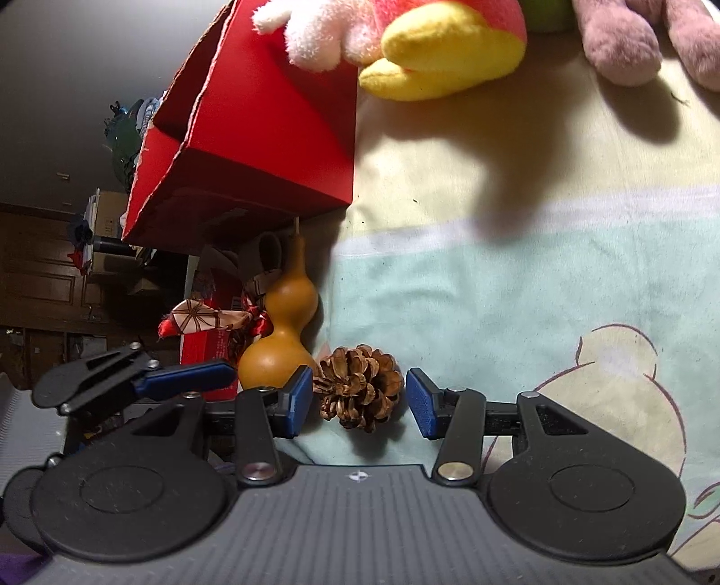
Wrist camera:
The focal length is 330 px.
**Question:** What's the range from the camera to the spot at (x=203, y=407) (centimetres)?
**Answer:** 8.2 centimetres

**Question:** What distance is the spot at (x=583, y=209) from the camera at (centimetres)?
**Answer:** 13.6 centimetres

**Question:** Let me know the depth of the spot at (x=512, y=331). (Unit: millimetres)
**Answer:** 159 millimetres

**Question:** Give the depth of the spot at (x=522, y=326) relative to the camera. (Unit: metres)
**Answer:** 0.156 metres

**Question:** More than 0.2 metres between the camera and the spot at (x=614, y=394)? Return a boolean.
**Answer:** false

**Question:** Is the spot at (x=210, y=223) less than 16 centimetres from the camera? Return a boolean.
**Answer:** false

